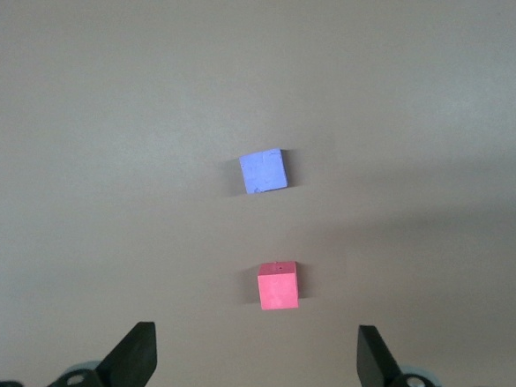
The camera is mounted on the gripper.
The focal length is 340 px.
Only counting the approach direction, the purple-blue cube at 263,170 is forward of the fingertip plane by 360 millimetres.
The pinkish-red cube at 278,286 appears at a camera distance of 548 millimetres.
In end-effector coordinates, the vertical delta from the gripper's pointing axis to the purple-blue cube at 263,170 is 98 millimetres up.
The side-to-side move that centers the gripper on the pinkish-red cube at 278,286 is 9 millimetres to the right.
